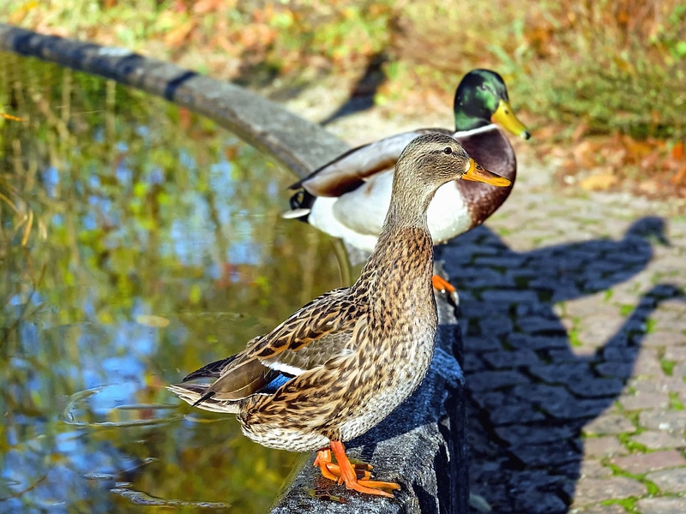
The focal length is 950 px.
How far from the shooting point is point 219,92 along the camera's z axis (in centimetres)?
619

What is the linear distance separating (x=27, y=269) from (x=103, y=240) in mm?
411

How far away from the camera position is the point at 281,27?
10043mm

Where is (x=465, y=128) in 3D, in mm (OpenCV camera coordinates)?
(573, -602, 4472)

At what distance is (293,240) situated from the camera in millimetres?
4569

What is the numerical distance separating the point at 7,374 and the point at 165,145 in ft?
8.23

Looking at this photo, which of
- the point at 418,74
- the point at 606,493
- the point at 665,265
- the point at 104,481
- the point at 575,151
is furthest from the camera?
the point at 418,74

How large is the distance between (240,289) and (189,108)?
2534 millimetres

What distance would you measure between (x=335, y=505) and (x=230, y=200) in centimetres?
288

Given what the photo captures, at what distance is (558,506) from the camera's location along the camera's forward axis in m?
3.52

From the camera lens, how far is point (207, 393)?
2504 millimetres

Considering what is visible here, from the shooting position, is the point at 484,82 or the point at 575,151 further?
the point at 575,151

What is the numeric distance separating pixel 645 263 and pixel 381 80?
412cm

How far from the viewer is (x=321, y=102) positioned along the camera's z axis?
8436mm

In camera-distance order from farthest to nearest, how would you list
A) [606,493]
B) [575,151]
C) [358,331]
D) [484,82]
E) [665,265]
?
[575,151], [665,265], [484,82], [606,493], [358,331]

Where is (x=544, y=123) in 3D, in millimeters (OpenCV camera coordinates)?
(1593, -1052, 7522)

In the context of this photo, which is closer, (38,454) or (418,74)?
(38,454)

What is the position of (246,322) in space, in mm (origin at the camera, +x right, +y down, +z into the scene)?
(-381, 259, 3761)

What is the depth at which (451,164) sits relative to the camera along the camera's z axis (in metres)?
2.60

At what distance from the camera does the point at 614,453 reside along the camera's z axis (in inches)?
149

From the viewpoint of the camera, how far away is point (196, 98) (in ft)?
20.5

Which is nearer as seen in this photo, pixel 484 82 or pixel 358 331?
pixel 358 331

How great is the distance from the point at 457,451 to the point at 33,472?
1.32m
